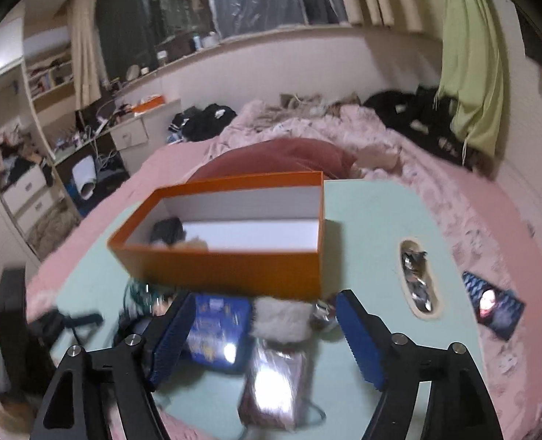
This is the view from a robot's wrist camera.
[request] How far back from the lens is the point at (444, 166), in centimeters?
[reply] Roughly 68.6 cm.
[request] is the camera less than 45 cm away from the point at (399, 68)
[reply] no
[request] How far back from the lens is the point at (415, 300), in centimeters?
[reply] Roughly 17.0 cm from the viewpoint.
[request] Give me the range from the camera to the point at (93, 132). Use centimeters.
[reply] 139.7 cm, roughly.
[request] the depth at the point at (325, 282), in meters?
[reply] Roughly 0.210 m from the viewpoint.
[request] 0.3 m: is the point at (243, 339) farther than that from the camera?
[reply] no
